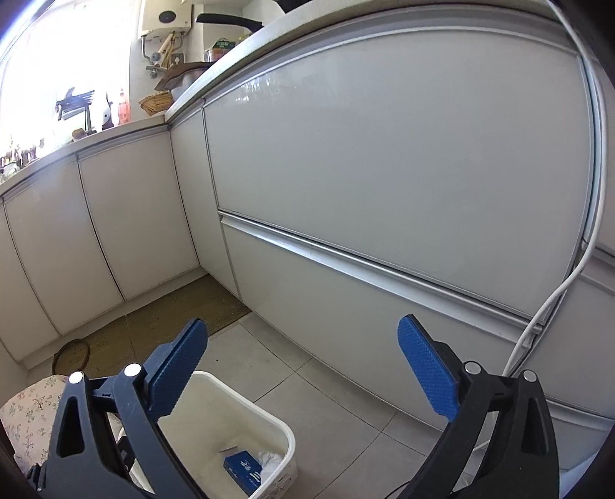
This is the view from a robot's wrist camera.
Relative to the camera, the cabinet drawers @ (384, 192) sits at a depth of 26 centimeters.
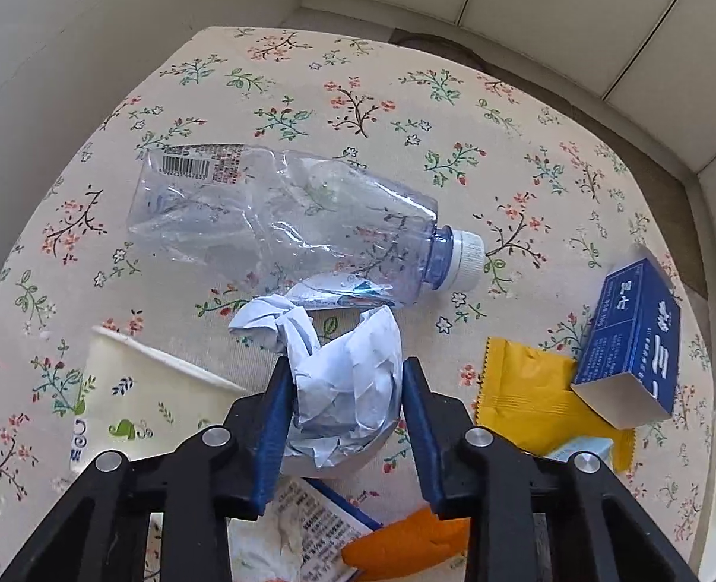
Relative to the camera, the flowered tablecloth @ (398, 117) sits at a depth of 24 centimeters.
